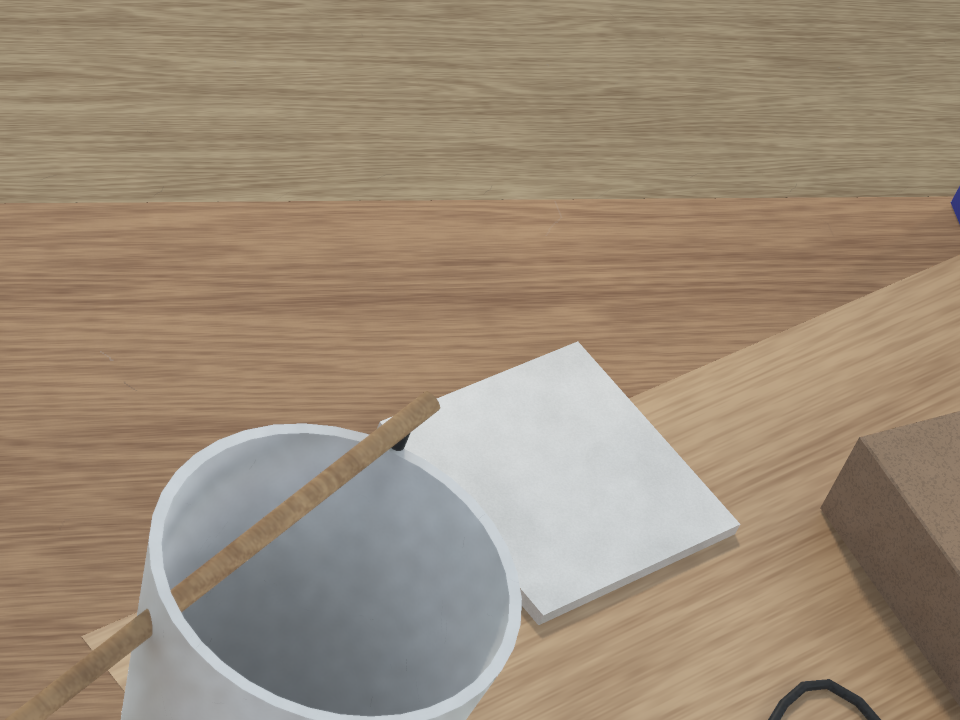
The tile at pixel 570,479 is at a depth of 4.4 feet.
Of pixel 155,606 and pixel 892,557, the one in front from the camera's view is pixel 155,606.
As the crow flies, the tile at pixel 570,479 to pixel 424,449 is 0.2 feet.
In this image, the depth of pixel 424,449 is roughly 4.4 feet.
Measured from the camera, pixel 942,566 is 4.3 feet away.
